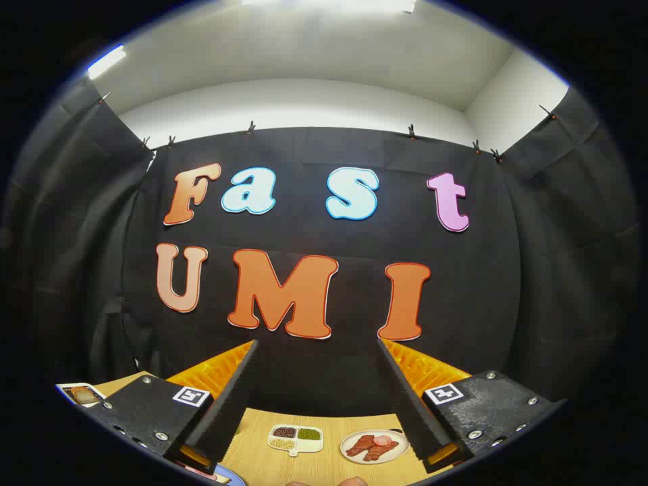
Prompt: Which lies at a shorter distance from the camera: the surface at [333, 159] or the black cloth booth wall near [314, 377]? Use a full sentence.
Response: Comparing the surface at [333, 159] with the black cloth booth wall near [314, 377], the nearer to the camera is the black cloth booth wall near [314, 377].

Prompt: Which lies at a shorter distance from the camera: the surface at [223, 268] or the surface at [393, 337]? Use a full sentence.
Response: Comparing the surface at [223, 268] with the surface at [393, 337], the nearer to the camera is the surface at [393, 337].

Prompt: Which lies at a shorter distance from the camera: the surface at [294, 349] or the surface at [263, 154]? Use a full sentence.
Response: Comparing the surface at [294, 349] with the surface at [263, 154], the nearer to the camera is the surface at [294, 349].

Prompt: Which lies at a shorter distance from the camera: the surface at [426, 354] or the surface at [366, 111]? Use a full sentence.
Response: Comparing the surface at [426, 354] with the surface at [366, 111], the nearer to the camera is the surface at [426, 354].

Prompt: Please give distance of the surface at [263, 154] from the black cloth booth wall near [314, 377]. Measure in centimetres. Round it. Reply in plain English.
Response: Straight-line distance, the surface at [263, 154] to the black cloth booth wall near [314, 377]: 105 cm.

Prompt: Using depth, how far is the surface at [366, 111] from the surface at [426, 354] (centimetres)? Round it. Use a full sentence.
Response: Measured point to point, the surface at [366, 111] and the surface at [426, 354] are 252 cm apart.

